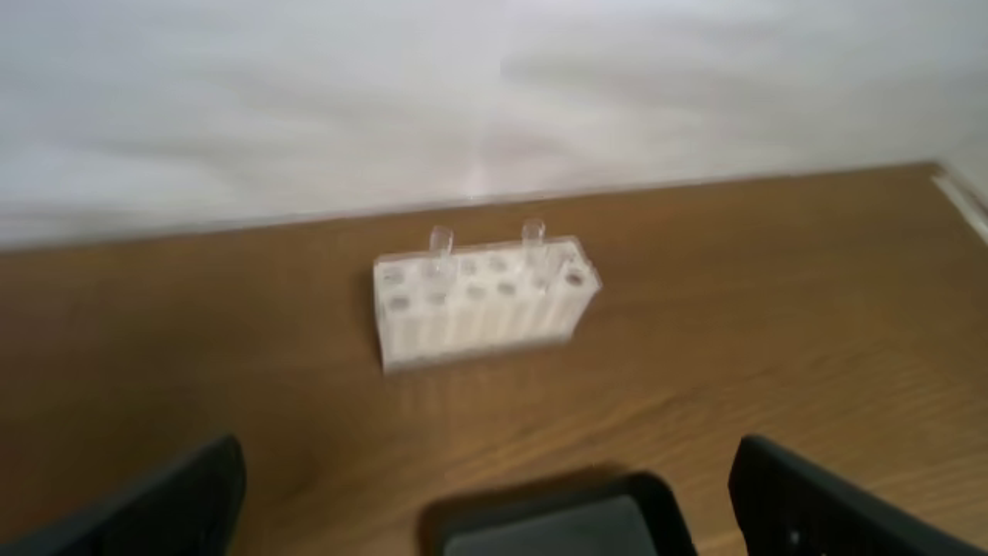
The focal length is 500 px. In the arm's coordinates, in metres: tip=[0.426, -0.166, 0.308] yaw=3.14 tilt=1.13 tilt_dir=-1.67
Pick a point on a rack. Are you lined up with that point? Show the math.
Rack: pixel (487, 301)
Going straight down, the gripper lands: below the image
Error right in the image ≈ 0.031 m
Error up in the image ≈ 0.200 m
Image right, in the arm's axes = (cos(yaw), sin(yaw)) = (cos(3.14), sin(3.14)) = (-1.000, 0.002)
Image up, in the arm's axes = (-sin(yaw), cos(yaw)) = (-0.002, -1.000)
Move = error right × image right + error up × image up = 0.031 × (-1.000, 0.002) + 0.200 × (-0.002, -1.000) = (-0.031, -0.200) m
Target = tip + move = (0.426, -0.166) + (-0.031, -0.200) = (0.395, -0.366) m
Distance to move = √((-0.031)² + (-0.200)²) = 0.202 m
Lined up (within 0.02 m)? 0.202 ≥ 0.02, so no
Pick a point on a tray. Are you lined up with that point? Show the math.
Tray: pixel (558, 518)
Going straight down, the gripper lands: below the image
Error right in the image ≈ 0.106 m
Error up in the image ≈ 0.061 m
Image right, in the arm's axes = (cos(yaw), sin(yaw)) = (cos(3.14), sin(3.14)) = (-1.000, 0.002)
Image up, in the arm's axes = (-sin(yaw), cos(yaw)) = (-0.002, -1.000)
Move = error right × image right + error up × image up = 0.106 × (-1.000, 0.002) + 0.061 × (-0.002, -1.000) = (-0.106, -0.061) m
Target = tip + move = (0.426, -0.166) + (-0.106, -0.061) = (0.320, -0.227) m
Distance to move = √((-0.106)² + (-0.061)²) = 0.122 m
Lined up (within 0.02 m)? 0.122 ≥ 0.02, so no
